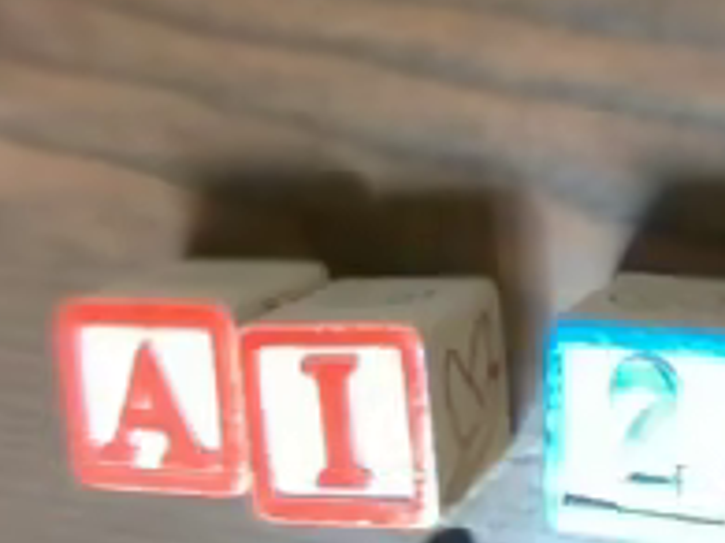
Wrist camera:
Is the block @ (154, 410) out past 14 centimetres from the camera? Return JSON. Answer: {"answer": true}
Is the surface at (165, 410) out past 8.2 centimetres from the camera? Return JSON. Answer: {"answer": true}
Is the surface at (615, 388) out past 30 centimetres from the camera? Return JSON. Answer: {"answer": false}
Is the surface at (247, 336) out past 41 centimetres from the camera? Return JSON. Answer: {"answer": false}
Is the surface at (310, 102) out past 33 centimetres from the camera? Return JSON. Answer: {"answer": false}
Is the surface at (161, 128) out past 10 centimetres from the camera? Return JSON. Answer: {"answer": true}
